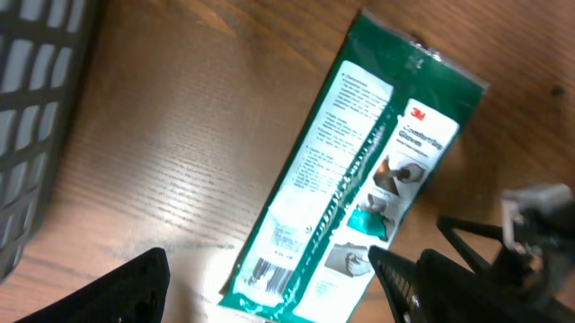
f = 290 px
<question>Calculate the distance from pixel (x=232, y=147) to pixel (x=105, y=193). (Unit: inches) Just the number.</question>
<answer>4.6</answer>
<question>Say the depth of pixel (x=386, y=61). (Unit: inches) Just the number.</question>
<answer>9.9</answer>
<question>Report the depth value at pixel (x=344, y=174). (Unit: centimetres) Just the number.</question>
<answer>27.1</answer>
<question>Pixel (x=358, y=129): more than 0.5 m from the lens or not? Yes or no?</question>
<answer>no</answer>
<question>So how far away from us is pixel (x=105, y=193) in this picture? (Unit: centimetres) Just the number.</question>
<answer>25.5</answer>
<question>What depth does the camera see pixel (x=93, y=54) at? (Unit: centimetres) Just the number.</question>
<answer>22.8</answer>
